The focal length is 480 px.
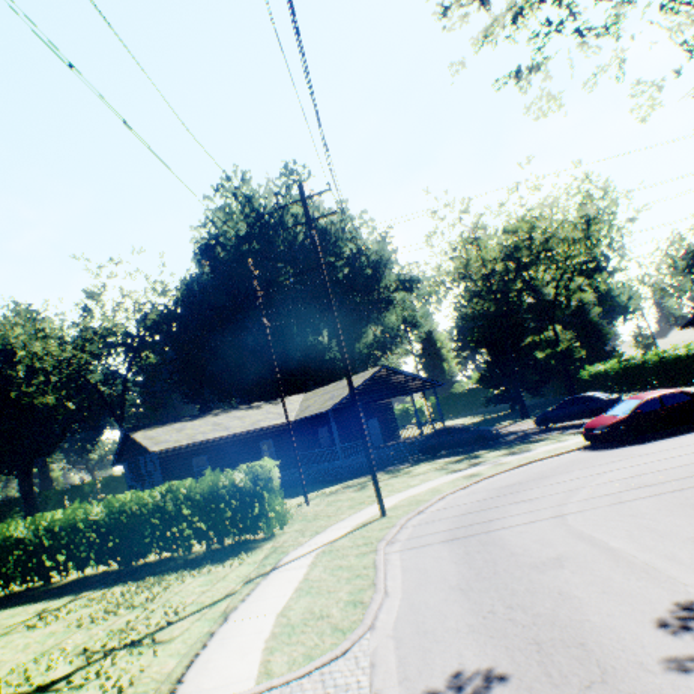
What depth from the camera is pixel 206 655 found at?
25.1ft

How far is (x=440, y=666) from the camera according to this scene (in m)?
6.16

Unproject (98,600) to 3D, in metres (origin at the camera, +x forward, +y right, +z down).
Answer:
(12.82, -7.30, 7.43)

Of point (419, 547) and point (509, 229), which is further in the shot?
point (509, 229)

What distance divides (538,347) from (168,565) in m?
48.9

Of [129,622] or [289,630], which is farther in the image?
[129,622]

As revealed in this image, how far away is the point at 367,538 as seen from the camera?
1334 centimetres

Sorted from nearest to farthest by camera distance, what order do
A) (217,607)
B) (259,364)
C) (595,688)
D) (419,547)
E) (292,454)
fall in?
(595,688), (217,607), (419,547), (292,454), (259,364)

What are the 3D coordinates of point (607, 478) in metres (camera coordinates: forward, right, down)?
(14.77, 7.59, 3.95)

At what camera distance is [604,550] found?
916cm

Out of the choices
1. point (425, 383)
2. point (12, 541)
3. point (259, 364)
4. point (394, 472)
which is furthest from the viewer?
point (259, 364)

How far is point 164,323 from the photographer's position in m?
49.2

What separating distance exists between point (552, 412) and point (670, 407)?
10.8 meters

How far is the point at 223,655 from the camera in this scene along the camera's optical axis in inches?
296

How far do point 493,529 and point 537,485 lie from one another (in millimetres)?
4578

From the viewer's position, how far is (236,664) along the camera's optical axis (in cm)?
711

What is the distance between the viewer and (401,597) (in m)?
8.85

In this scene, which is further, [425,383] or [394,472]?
[425,383]

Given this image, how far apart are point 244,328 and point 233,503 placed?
32826mm

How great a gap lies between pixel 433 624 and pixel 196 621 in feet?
17.8

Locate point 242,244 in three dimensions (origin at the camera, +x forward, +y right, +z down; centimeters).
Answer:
(4822, -1063, -1011)

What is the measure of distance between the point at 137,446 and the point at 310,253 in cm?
3014

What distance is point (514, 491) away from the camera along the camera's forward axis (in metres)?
15.7
